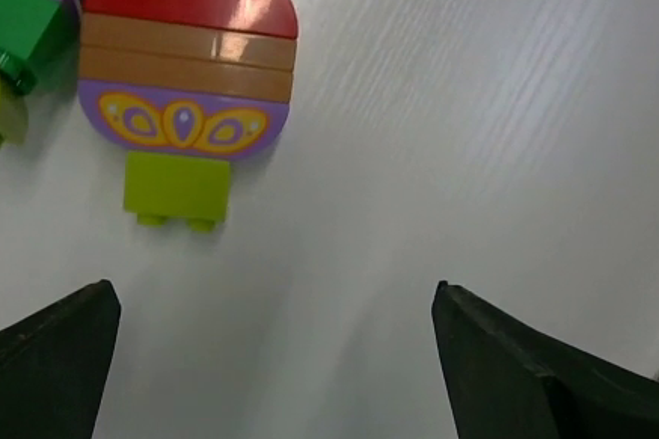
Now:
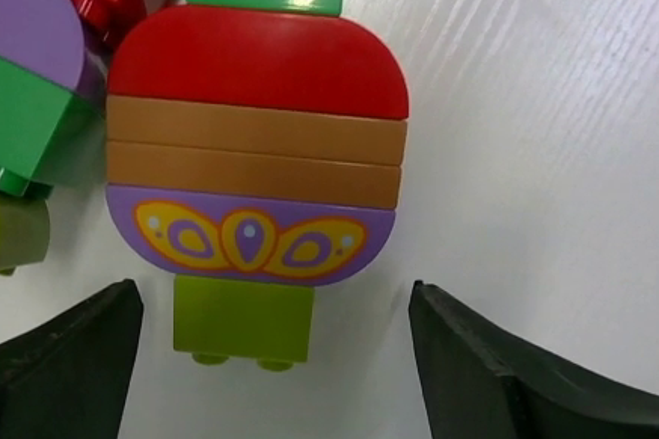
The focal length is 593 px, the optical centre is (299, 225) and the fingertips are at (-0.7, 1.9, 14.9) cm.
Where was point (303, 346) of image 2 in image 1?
[222, 207]
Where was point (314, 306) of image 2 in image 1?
[231, 178]
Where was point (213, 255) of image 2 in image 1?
[156, 135]
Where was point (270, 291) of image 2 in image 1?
[198, 164]
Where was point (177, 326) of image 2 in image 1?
[127, 191]
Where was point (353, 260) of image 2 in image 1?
[259, 140]
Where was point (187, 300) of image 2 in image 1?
[136, 171]
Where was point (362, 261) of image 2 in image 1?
[265, 141]
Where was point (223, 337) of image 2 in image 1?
[162, 198]
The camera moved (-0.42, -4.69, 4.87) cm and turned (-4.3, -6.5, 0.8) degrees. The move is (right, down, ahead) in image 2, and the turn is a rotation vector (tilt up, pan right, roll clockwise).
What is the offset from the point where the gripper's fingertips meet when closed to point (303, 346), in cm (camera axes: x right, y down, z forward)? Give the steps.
Same point in image 1: (222, 207)
Lens distortion: small
With the camera's turn undone = (222, 207) rotated by (4.3, 6.5, -0.8) degrees = (289, 163)
Parallax in y = 163 - 346 = -183 px
Pixels from centre = 163 - 225 = -62 px
Depth = (focal length * move down - pixels from centre * move ahead) / parallax = (593 * (-4.69) - (-62) * 4.87) / (-183) = (-2781.17 - (-301.94)) / (-183) = -2479.23 / (-183) = 13.5 cm
Right of the camera = (x - centre x) * depth / focal length = (303 - 299) * 13.5 / 593 = 0.1 cm
Down from the camera = (y - centre y) * depth / focal length = (346 - 225) * 13.5 / 593 = 2.8 cm
From the fingertips = (right, down, depth) - fingertips = (0.1, 2.8, 13.5) - (-0.7, 1.9, 14.9) = (0.8, 0.9, -1.4) cm
Between the fingers? yes
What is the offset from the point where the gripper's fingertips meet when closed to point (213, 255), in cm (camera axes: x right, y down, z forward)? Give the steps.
Same point in image 1: (156, 135)
Lens distortion: small
With the camera's turn undone = (156, 135) rotated by (4.3, 6.5, -0.8) degrees = (223, 93)
Parallax in y = 93 - 255 = -162 px
Pixels from centre = 93 - 225 = -132 px
Depth = (focal length * move down - pixels from centre * move ahead) / parallax = (593 * (-4.69) - (-132) * 4.87) / (-162) = (-2781.17 - (-642.84)) / (-162) = -2138.33 / (-162) = 13.2 cm
Right of the camera = (x - centre x) * depth / focal length = (213 - 299) * 13.2 / 593 = -1.9 cm
Down from the camera = (y - centre y) * depth / focal length = (255 - 225) * 13.2 / 593 = 0.7 cm
From the fingertips = (right, down, depth) - fingertips = (-1.9, 0.7, 13.2) - (-0.7, 1.9, 14.9) = (-1.2, -1.2, -1.7) cm
Between the fingers? no
